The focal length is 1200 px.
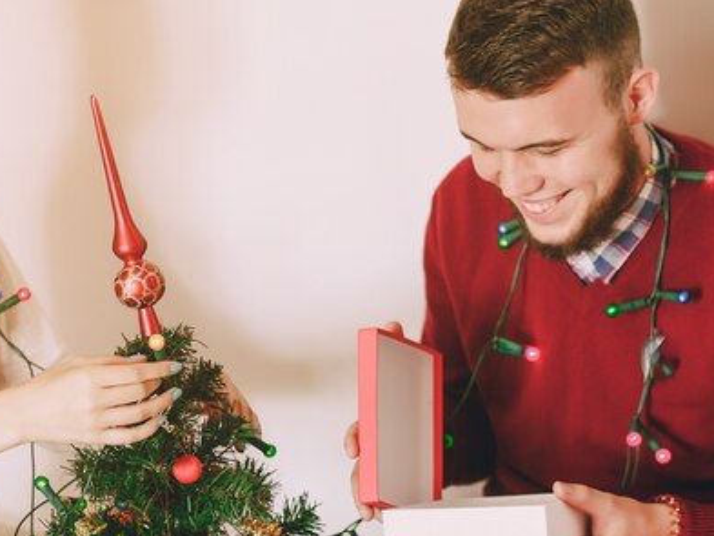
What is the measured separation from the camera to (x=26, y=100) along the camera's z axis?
1.40 meters

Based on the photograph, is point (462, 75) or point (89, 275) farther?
point (89, 275)

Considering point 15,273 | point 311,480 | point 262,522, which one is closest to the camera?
point 262,522

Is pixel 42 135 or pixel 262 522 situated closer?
pixel 262 522

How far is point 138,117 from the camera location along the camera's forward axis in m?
1.53

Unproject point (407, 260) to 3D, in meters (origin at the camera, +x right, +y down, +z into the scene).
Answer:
(0.07, -0.01, 1.64)

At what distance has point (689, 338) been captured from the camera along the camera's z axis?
1.33m

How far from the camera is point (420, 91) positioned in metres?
1.55

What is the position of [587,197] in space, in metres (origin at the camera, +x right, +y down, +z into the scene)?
(0.24, -0.07, 1.29)

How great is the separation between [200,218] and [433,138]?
32 cm

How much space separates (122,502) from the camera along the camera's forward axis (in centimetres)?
111

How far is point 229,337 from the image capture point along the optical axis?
1.65 m

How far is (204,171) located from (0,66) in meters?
0.31

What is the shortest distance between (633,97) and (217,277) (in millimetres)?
620

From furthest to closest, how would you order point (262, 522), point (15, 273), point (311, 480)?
point (311, 480) > point (15, 273) > point (262, 522)

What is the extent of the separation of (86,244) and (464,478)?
570mm

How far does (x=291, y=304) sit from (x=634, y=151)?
549 mm

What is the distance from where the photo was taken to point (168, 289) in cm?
160

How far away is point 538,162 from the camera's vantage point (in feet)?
4.11

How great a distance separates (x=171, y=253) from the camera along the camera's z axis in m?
1.59

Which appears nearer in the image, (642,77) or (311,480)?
(642,77)

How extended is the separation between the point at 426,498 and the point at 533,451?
0.22 m

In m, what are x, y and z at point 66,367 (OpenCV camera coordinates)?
(-0.26, 0.09, 1.07)
